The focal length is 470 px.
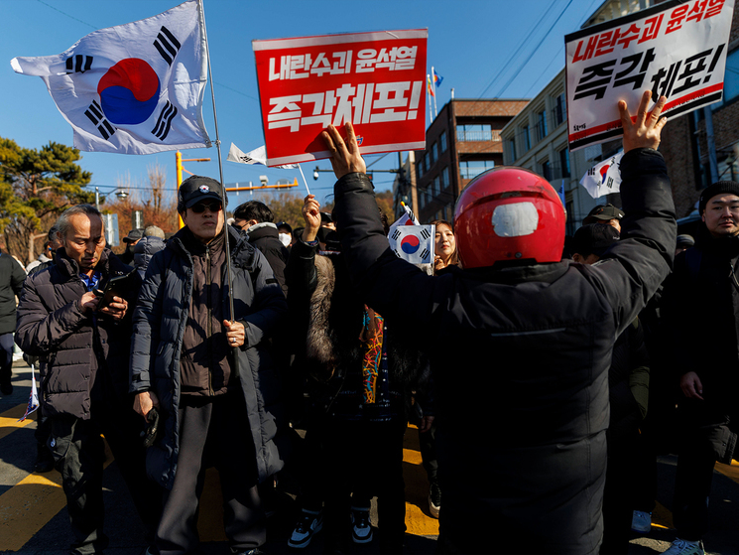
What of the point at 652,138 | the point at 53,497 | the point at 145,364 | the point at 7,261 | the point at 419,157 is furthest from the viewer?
the point at 419,157

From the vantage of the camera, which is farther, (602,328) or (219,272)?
(219,272)

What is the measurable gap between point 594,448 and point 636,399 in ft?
5.12

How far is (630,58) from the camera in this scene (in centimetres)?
202

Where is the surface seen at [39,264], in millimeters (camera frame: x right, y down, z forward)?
(-4939, -193, 7006)

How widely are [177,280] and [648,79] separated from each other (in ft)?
8.19

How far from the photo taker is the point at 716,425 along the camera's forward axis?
2.81 m

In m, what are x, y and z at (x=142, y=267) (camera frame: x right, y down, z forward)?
(-1.70, -0.07, 3.50)

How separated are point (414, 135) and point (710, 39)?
4.47ft

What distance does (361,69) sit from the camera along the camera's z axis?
1950 millimetres

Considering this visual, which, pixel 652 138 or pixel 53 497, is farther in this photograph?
pixel 53 497

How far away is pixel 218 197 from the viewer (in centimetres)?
267

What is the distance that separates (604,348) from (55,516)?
399cm

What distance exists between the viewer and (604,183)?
238 inches

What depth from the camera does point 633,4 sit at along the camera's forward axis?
22828 millimetres

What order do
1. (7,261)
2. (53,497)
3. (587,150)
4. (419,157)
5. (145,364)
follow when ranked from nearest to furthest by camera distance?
(145,364), (53,497), (7,261), (587,150), (419,157)

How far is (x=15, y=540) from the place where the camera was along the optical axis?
3136 millimetres

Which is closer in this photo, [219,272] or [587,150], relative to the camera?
[219,272]

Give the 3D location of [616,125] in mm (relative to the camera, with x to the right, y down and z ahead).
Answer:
(1058, -650, 2011)

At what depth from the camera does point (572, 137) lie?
208cm

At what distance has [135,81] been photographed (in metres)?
2.74

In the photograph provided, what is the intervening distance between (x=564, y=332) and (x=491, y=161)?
4258cm

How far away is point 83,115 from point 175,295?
4.22 ft
